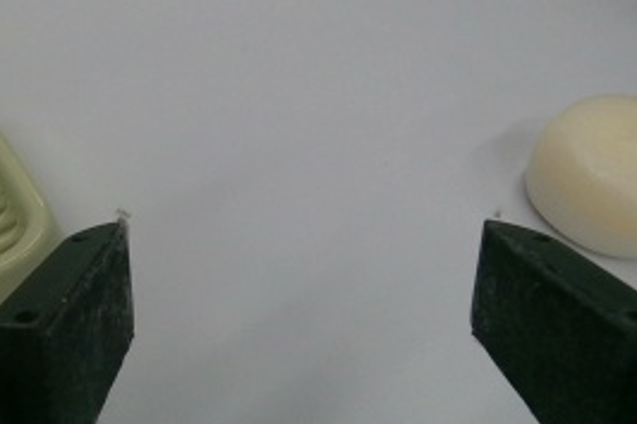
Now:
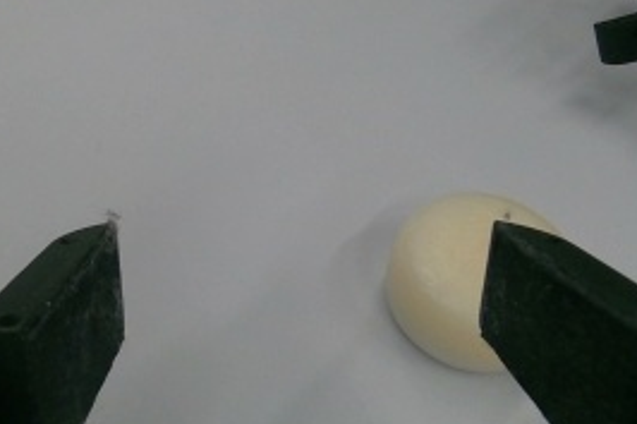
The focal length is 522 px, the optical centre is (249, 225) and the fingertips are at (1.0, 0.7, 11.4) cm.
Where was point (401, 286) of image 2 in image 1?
[550, 168]
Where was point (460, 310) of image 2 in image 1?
[620, 184]
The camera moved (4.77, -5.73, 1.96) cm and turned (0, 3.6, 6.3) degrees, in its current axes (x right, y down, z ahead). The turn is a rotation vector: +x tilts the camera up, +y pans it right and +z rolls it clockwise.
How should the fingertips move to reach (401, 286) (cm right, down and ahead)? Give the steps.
In image 1: (550, 168)
Lens distortion: small
Corrected for the turn = (550, 168) rotated by (0, -3.6, -6.3) degrees = (500, 140)
Parallax in y = 140 - 286 = -146 px
Pixels from centre = 140 - 225 = -85 px
Depth = (focal length · move down - pixels from centre · move ahead) / parallax = (522 · (-5.73) - (-85) · 1.96) / (-146) = (-2991.06 - (-166.6)) / (-146) = -2824.46 / (-146) = 19.3 cm
Right of the camera = (x - centre x) · depth / focal length = (401 - 249) · 19.3 / 522 = 5.6 cm
Down from the camera = (y - centre y) · depth / focal length = (286 - 225) · 19.3 / 522 = 2.3 cm
From the fingertips = (right, down, depth) - fingertips = (5.6, 2.3, 19.3) - (1.0, 0.7, 11.4) = (4.6, 1.6, 7.9) cm
Between the fingers? no
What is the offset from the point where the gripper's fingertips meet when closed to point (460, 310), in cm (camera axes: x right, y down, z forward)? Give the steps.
In image 1: (620, 184)
Lens distortion: small
Corrected for the turn = (620, 184) rotated by (0, -3.6, -6.3) degrees = (566, 149)
Parallax in y = 149 - 310 = -161 px
Pixels from centre = 149 - 225 = -76 px
Depth = (focal length · move down - pixels from centre · move ahead) / parallax = (522 · (-5.73) - (-76) · 1.96) / (-161) = (-2991.06 - (-148.96)) / (-161) = -2842.1 / (-161) = 17.7 cm
Right of the camera = (x - centre x) · depth / focal length = (460 - 249) · 17.7 / 522 = 7.2 cm
Down from the camera = (y - centre y) · depth / focal length = (310 - 225) · 17.7 / 522 = 2.9 cm
From the fingertips = (right, down, depth) - fingertips = (7.2, 2.9, 17.7) - (1.0, 0.7, 11.4) = (6.2, 2.2, 6.3) cm
Between the fingers? no
